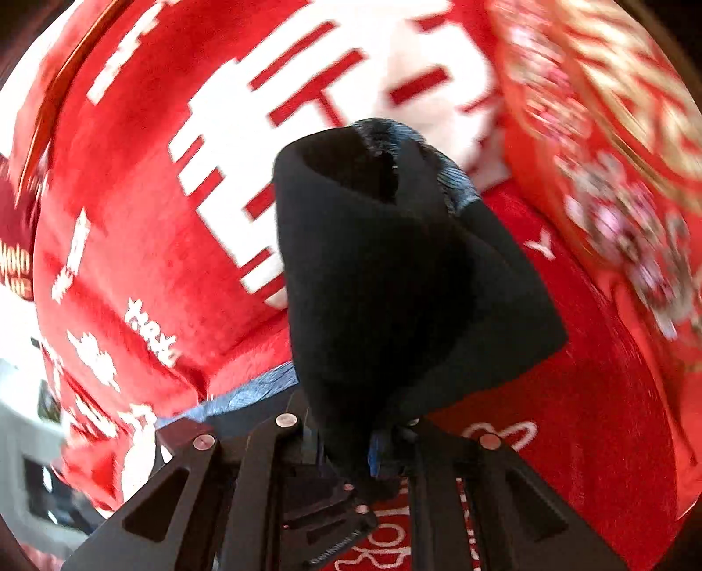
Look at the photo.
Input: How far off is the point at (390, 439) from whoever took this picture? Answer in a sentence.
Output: From the viewpoint of this photo, the point at (390, 439) is 2.9in away.
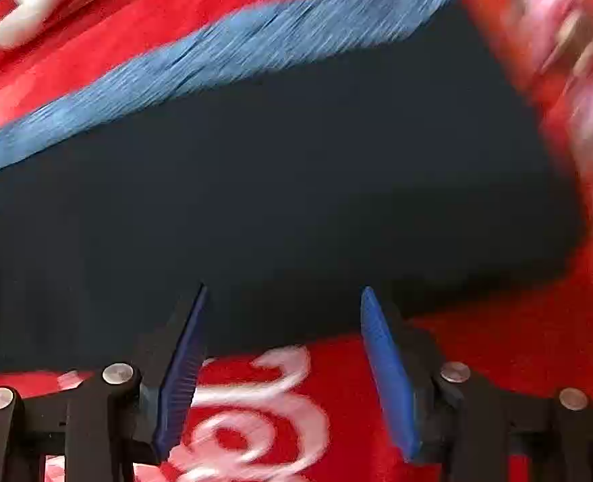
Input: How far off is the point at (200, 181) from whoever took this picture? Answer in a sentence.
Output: From the viewpoint of this photo, the point at (200, 181) is 6.8in away.
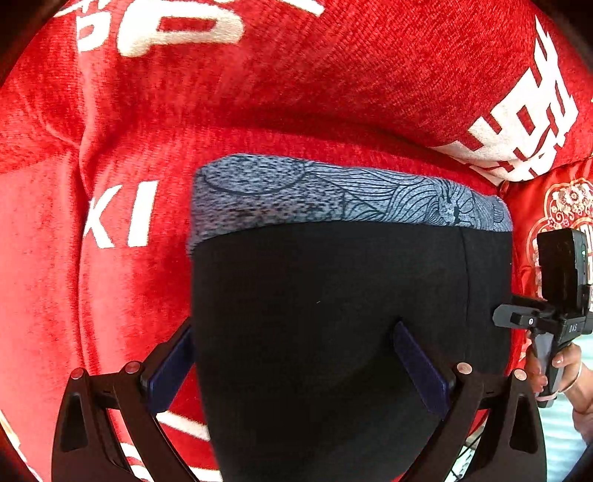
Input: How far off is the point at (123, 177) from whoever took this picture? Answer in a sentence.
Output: From the viewpoint of this photo, the point at (123, 177) is 5.3in away.
